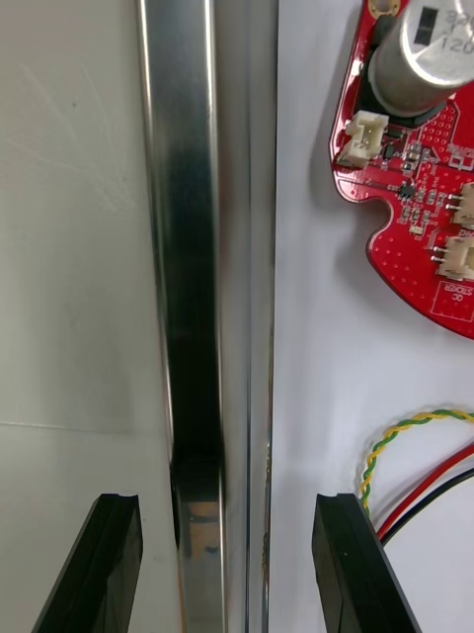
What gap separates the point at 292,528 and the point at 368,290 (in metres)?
0.081

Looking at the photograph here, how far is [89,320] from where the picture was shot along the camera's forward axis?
105mm

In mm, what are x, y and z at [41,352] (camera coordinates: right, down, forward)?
(-52, 10, 109)

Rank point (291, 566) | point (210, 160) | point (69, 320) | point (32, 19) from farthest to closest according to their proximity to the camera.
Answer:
point (291, 566)
point (69, 320)
point (32, 19)
point (210, 160)

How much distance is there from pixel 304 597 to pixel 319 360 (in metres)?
0.094

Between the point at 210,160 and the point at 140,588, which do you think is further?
the point at 140,588

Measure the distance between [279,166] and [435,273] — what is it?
0.040m

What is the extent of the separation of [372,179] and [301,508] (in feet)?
0.322

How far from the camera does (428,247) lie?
0.079 meters

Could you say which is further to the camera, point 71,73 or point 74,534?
point 74,534

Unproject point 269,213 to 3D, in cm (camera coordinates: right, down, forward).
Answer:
(0.9, -2.4, 9.0)

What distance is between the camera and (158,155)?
0.060m

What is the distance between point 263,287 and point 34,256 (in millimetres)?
59

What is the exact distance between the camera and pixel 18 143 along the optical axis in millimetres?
91

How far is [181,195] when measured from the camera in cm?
6.2

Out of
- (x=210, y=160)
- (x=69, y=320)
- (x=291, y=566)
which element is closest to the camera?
(x=210, y=160)

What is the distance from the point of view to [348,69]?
0.248ft

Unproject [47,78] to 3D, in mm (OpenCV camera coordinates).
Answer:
(-40, -53, 86)

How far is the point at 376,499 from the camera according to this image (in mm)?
119

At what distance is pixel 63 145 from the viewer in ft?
0.297

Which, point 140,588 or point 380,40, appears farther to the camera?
point 140,588

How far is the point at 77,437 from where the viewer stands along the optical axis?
11.8 cm

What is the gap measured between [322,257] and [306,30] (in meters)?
0.047
